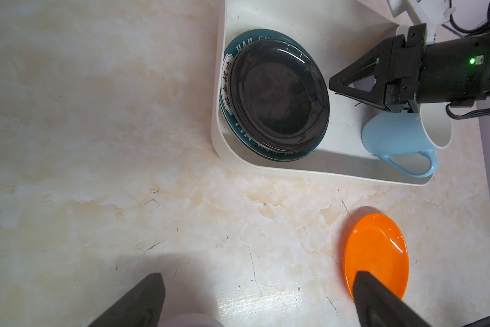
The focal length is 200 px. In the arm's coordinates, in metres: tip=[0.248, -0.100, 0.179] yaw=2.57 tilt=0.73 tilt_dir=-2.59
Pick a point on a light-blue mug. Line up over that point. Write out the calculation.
Light-blue mug: pixel (395, 133)
Going straight down, the gripper lands at: (203, 240)
Gap right in the image ≈ 0.277 m
Gap up in the image ≈ 0.144 m
Image right, in the arm's axes = (cos(yaw), sin(yaw)) = (cos(2.57), sin(2.57)) = (-0.841, 0.541)
Image up, in the arm's axes = (-sin(yaw), cos(yaw)) = (-0.541, -0.841)
Move = gap right · image right + gap up · image up = 0.277 · (-0.841, 0.541) + 0.144 · (-0.541, -0.841) = (-0.311, 0.029) m
Target = tip + move = (0.248, -0.100) + (-0.311, 0.029) = (-0.063, -0.071) m
Length of the move = √((-0.311)² + 0.029²) = 0.312 m
Lined up before moving (within 0.02 m)? 0.312 ≥ 0.02, so no
